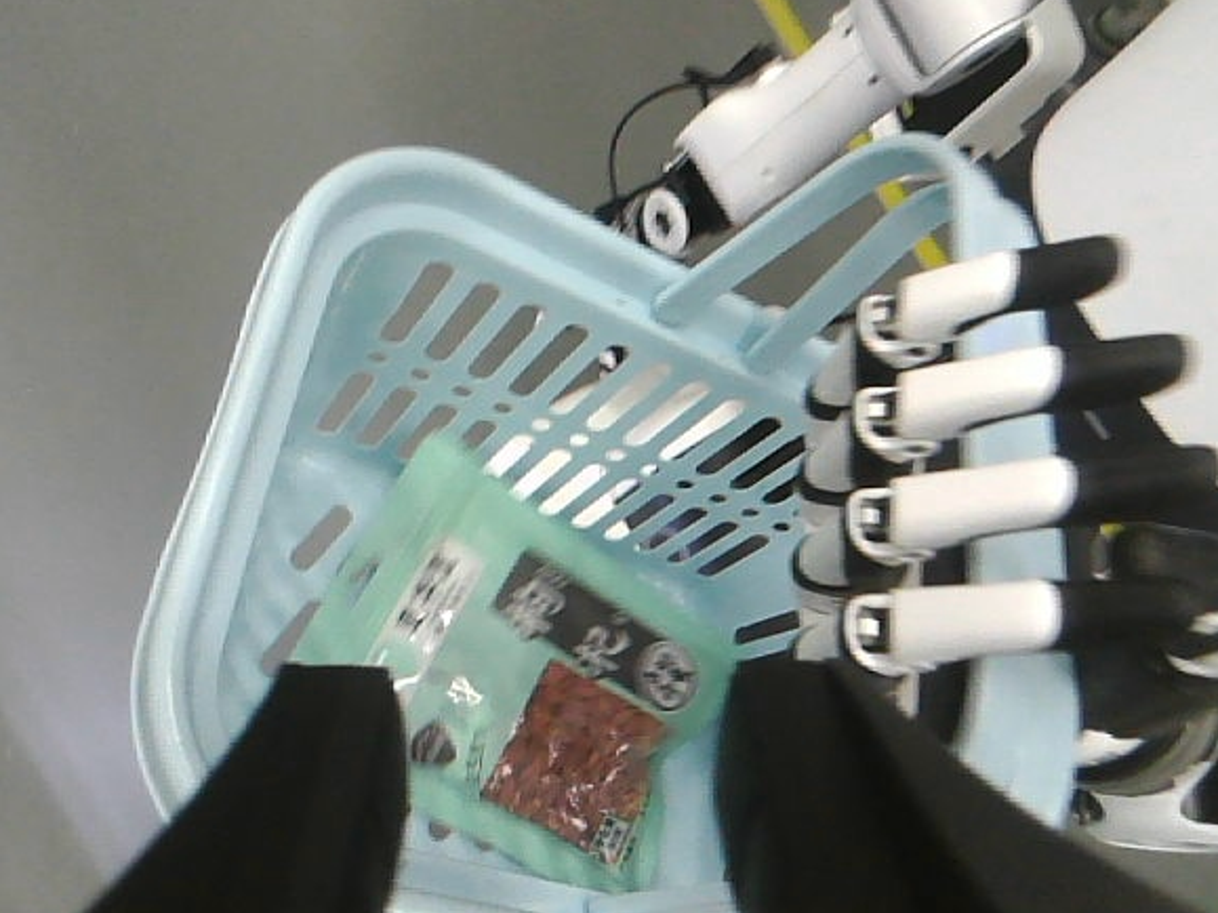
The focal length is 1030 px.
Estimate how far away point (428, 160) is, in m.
0.31
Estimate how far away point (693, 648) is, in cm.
47.6
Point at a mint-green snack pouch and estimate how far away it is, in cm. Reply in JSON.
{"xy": [550, 672], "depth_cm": 43.5}
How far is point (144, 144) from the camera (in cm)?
113.1
